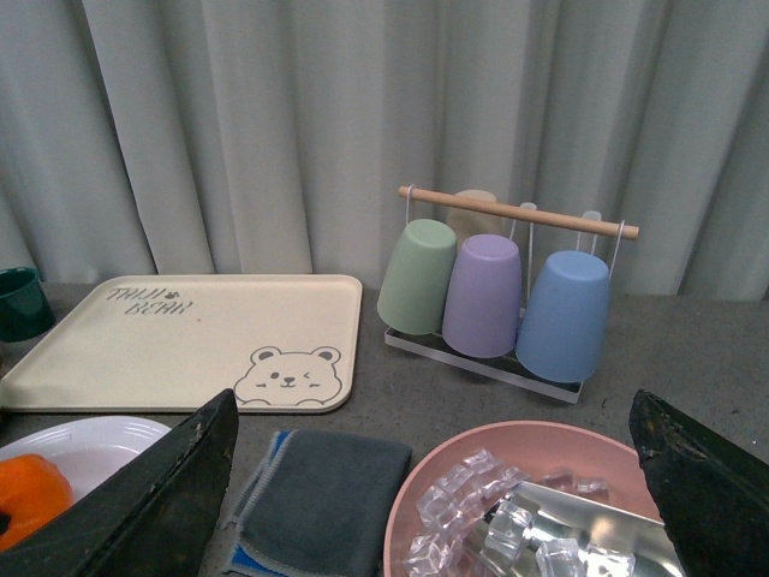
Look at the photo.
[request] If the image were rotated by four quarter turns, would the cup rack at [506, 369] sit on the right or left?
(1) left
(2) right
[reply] 2
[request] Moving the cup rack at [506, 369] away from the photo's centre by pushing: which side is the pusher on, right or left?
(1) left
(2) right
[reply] 1
